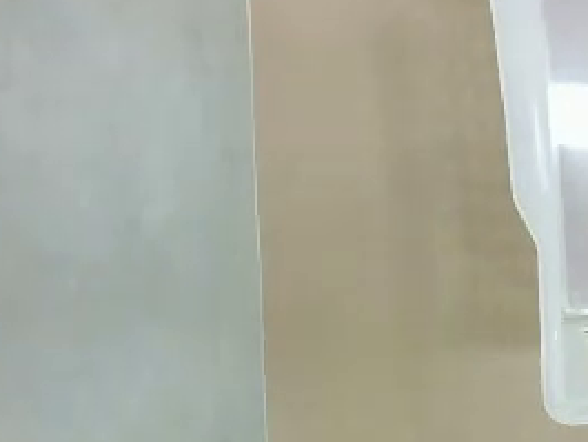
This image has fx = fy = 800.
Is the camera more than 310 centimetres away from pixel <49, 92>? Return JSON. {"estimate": false}
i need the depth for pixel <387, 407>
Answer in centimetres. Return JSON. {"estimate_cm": 32.4}
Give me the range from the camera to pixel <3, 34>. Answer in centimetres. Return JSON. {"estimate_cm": 128.6}
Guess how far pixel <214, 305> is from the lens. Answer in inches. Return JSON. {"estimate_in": 50.8}
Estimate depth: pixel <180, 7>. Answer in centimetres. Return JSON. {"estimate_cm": 121.9}
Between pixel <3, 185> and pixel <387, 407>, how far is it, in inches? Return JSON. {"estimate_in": 45.3}
